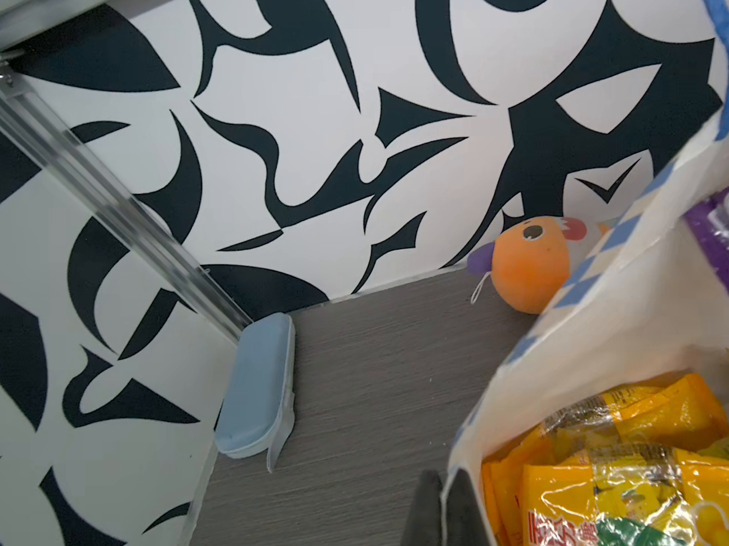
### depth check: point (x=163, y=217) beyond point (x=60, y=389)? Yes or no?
yes

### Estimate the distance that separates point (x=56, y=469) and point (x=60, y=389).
7.1 centimetres

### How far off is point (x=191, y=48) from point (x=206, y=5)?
4.3 centimetres

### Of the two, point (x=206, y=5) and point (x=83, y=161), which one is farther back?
point (x=83, y=161)

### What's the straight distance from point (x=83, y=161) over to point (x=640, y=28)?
63.3 centimetres

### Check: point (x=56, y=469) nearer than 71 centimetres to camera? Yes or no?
yes

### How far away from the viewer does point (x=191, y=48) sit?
42.2 centimetres

